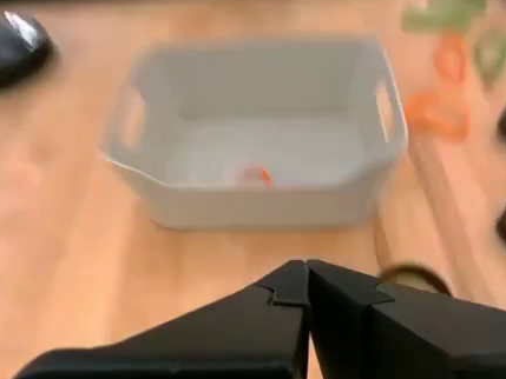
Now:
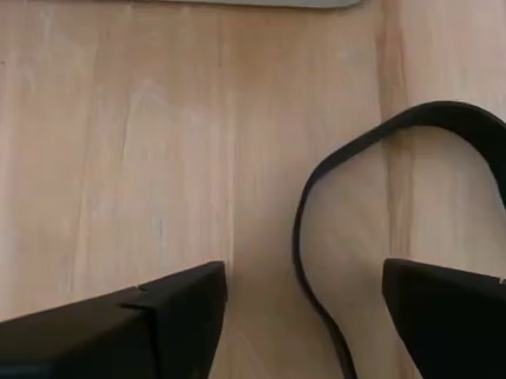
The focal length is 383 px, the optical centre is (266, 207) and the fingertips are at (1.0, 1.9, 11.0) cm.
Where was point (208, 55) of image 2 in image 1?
[296, 251]
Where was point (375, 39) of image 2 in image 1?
[372, 239]
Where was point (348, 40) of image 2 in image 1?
[359, 240]
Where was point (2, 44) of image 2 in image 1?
[204, 250]
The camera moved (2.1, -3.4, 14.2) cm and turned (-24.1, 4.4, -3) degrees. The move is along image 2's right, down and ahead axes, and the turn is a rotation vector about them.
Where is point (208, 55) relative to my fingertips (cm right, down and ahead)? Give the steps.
Same point in image 1: (296, 251)
Lens distortion: small
Without the rotation = (296, 251) rotated by (24.1, -4.4, 3) degrees = (269, 87)
Parallax in x = 269 - 208 = 61 px
Pixels from centre = 269 - 266 = 3 px
Depth = (focal length · move right - pixels from centre · move ahead) / parallax = (383 · 2.1 - 3 · 14.2) / 61 = (804.3 - 42.6) / 61 = 761.7 / 61 = 12.5 cm
Right of the camera = (x - centre x) · depth / focal length = (208 - 266) · 12.5 / 383 = -1.9 cm
Down from the camera = (y - centre y) · depth / focal length = (55 - 207) · 12.5 / 383 = -5.0 cm
Offset = (right, down, depth) - fingertips = (-1.9, -5.0, 12.5) - (1.0, 1.9, 11.0) = (-2.9, -6.9, 1.5) cm
Between the fingers? no
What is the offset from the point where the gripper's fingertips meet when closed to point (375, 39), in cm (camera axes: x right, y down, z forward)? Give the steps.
Same point in image 1: (372, 239)
Lens distortion: small
Without the rotation = (372, 239) rotated by (24.1, -4.4, 3) degrees = (348, 79)
Parallax in y = 79 - 39 = 40 px
Pixels from centre = 79 - 207 = -128 px
Depth = (focal length · move down - pixels from centre · move ahead) / parallax = (383 · (-3.4) - (-128) · 14.2) / 40 = (-1302.2 - (-1817.6)) / 40 = 515.4 / 40 = 12.9 cm
Right of the camera = (x - centre x) · depth / focal length = (375 - 266) · 12.9 / 383 = 3.7 cm
Down from the camera = (y - centre y) · depth / focal length = (39 - 207) · 12.9 / 383 = -5.7 cm
Offset = (right, down, depth) - fingertips = (3.7, -5.7, 12.9) - (1.0, 1.9, 11.0) = (2.7, -7.6, 1.9) cm
Between the fingers? no
